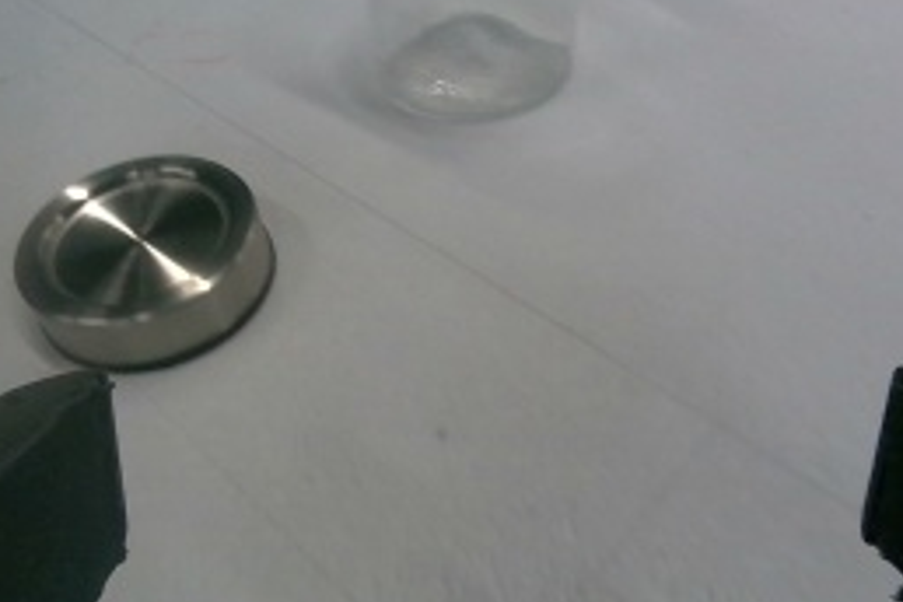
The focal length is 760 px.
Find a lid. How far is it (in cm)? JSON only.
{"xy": [148, 257], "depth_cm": 21.9}
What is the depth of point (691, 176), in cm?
24.7
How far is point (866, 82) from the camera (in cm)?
27.0
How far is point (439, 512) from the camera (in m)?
0.182
